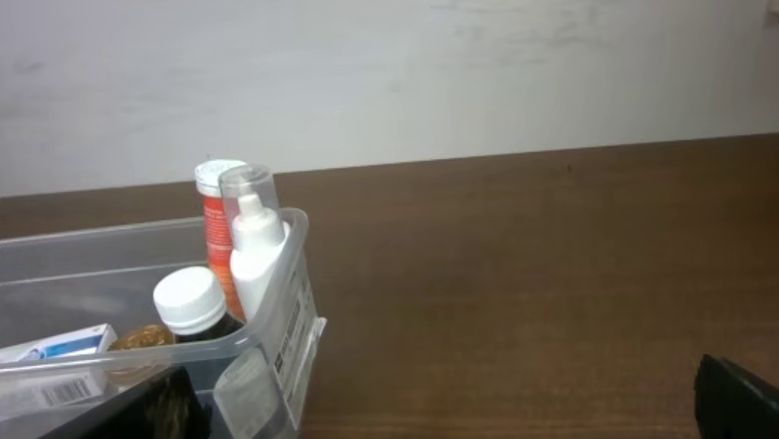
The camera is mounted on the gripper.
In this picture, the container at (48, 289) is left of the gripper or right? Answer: left
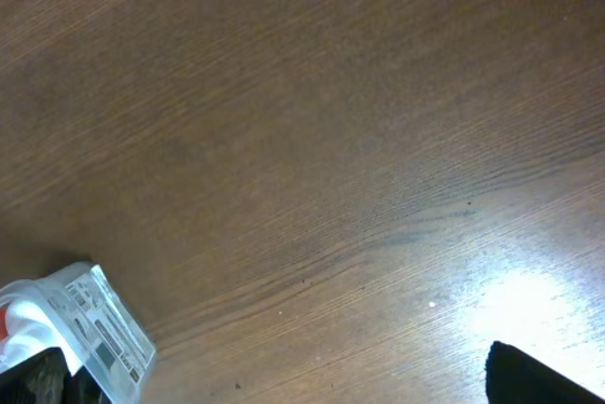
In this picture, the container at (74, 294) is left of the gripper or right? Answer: left
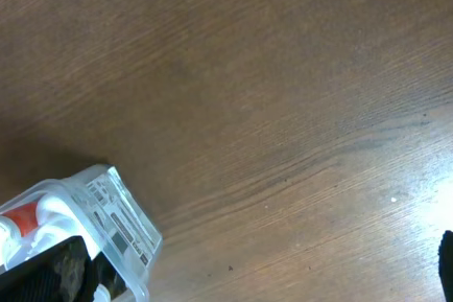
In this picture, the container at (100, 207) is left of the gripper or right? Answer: left
